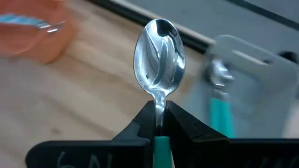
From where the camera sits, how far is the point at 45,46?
0.270 m

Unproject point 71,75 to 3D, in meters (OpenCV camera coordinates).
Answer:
(-0.159, -0.014, 0.314)

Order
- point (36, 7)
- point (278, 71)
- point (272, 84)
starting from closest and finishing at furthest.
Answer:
point (278, 71), point (272, 84), point (36, 7)

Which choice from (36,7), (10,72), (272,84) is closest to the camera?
(272,84)

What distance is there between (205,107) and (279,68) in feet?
0.434

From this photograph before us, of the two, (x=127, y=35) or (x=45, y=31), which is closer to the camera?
(x=45, y=31)

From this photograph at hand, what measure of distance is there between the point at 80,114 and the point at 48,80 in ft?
0.340

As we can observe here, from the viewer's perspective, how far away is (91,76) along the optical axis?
31.3cm

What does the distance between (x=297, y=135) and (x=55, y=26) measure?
47.8 cm

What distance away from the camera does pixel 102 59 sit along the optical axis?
12.69 inches

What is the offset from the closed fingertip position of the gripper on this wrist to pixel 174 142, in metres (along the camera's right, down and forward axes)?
(0.003, 0.013, -0.028)

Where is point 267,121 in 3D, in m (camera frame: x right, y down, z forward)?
(0.194, 0.063, 0.243)

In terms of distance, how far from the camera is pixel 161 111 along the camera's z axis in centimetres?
9.6

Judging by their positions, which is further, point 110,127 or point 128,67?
point 128,67

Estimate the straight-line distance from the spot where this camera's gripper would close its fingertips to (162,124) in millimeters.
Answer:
18

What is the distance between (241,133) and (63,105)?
1.114ft

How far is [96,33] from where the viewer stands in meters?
0.338

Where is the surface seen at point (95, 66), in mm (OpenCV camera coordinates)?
(-112, -34, 318)

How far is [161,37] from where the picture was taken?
0.115 m

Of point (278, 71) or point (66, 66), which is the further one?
point (66, 66)

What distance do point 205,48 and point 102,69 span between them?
0.217 metres

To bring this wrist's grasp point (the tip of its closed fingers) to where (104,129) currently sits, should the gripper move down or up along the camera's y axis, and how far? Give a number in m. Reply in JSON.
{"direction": "down", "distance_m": 0.070}

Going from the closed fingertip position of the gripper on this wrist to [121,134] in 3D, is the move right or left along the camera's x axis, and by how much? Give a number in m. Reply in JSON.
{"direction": "left", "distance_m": 0.021}

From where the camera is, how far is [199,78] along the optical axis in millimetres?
300

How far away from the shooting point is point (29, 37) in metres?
0.318

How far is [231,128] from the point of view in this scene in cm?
25.1

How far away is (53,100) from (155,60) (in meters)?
0.278
